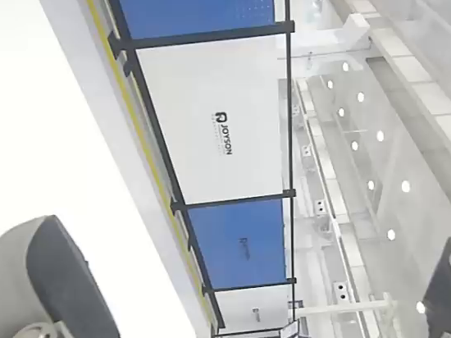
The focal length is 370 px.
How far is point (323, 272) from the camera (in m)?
6.490
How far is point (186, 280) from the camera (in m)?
3.539
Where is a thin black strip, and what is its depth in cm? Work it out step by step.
Location: (276, 28)
Edge pixels: (117, 46), (294, 26)
Size in pixels = √((294 - 117)² + (46 - 26)²) = 178 px
Physical size ≈ 103.0 cm
Distance from the camera = focal length · physical size / size in pixels = 370 · 103.0 / 178 = 214.1 cm
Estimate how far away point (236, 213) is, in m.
3.246
